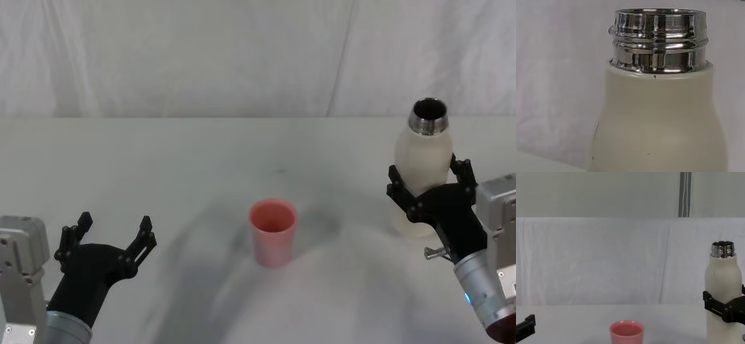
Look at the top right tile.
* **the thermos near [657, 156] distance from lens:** 12.9 centimetres.
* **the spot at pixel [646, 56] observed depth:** 12.6 centimetres.
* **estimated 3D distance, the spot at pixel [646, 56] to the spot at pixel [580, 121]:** 48.0 centimetres.
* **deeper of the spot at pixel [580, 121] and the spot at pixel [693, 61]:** The spot at pixel [580, 121].
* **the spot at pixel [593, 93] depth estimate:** 57.7 centimetres.
